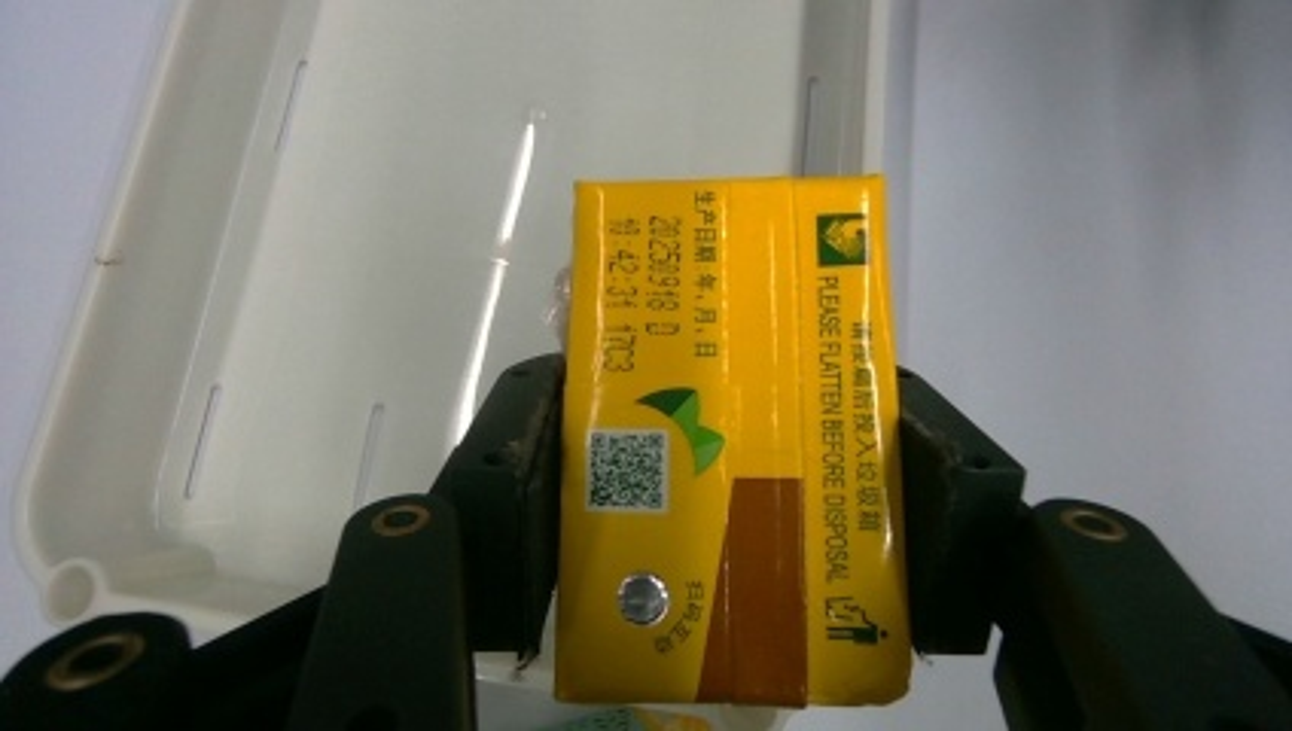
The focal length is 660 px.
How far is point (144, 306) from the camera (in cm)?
18.9
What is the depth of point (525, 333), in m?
0.20
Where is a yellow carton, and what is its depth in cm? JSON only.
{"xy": [732, 595], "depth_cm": 7.9}
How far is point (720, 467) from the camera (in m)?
0.08
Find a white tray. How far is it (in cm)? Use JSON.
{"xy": [370, 138], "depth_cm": 22.0}
